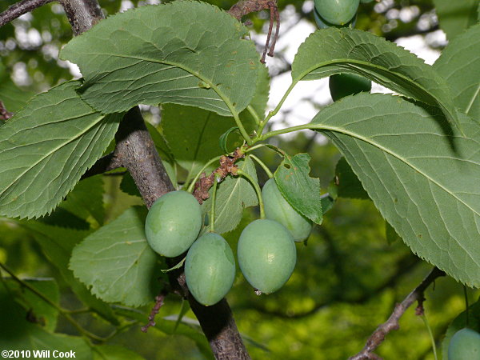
The width of the green plum fruit at (210, 269) is 1.6 cm.
A grasp on the cluster of green plums at (215, 251) requires a jaw opening of about 4.8 cm.
The width of the unripe green plum at (266, 254) is 1.9 cm.
Lengthwise, the green plum fruit at (210, 269) comes in at around 2.3 cm.
The green stem at (214, 205) sits 27.3 cm from the camera.
The maximum extent of the green stem at (214, 205) is roughly 2.0 cm.
